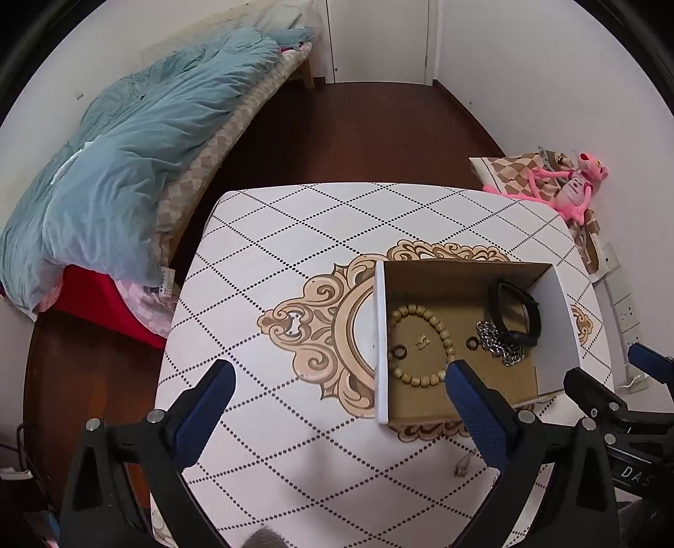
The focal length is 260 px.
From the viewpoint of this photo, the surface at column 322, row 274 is 276 millimeters away.
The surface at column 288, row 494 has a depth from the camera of 170 millimeters.
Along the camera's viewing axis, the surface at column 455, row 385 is 98 millimeters out.
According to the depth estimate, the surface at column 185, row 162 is 399 millimeters from the camera.
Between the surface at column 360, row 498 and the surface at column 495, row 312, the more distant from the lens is the surface at column 495, row 312.
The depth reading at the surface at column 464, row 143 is 1164 millimeters.
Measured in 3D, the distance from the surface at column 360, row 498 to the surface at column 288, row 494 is 63 millimeters.
